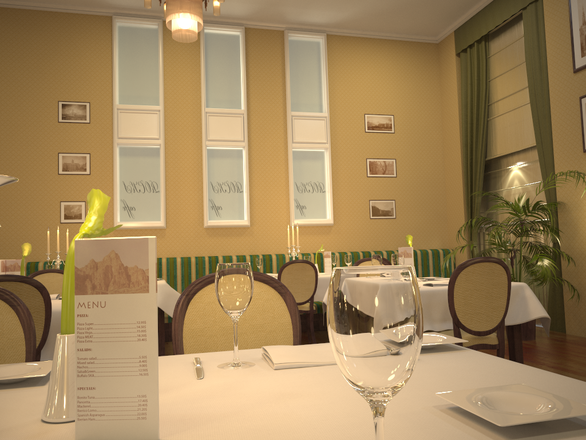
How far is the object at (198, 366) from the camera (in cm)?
110.7
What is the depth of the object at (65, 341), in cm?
85.7
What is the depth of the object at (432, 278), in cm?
420.1
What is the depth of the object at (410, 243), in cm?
390.4
